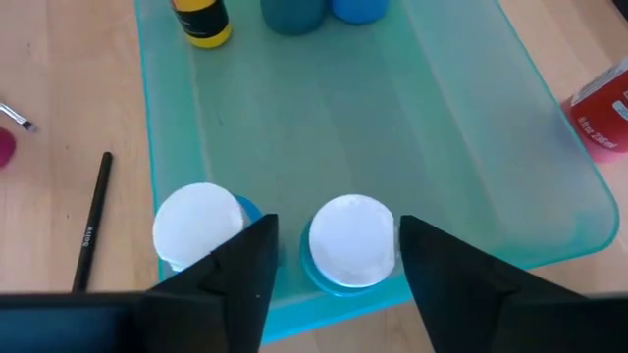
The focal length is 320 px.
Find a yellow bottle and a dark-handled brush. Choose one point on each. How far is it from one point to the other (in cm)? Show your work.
Yellow bottle: pixel (201, 23), depth ≈ 20.9 cm
Dark-handled brush: pixel (92, 221), depth ≈ 19.2 cm
Difference across the image ≈ 14.2 cm
Depth difference = 20.9 − 19.2 = 1.7 cm
Distance = √(difference across the image² + depth difference²) = √(14.2² + 1.7²) = 14.3 cm
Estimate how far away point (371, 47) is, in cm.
23.5
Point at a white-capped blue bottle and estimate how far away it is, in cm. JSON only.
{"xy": [350, 244], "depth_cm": 9.2}
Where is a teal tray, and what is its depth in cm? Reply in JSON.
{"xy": [471, 127], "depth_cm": 21.4}
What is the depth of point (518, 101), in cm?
22.0
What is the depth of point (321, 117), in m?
0.217
